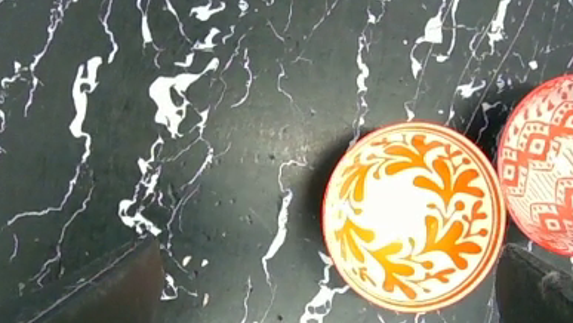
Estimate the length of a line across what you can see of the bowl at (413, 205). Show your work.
Physical size ≈ 11.4 cm
Edges: (388, 126), (437, 309)
Apparent size = √((437 - 388)² + (309 - 126)²) = 189 px
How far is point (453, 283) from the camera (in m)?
0.36
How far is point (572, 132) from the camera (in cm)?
41.3
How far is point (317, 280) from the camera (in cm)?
39.6
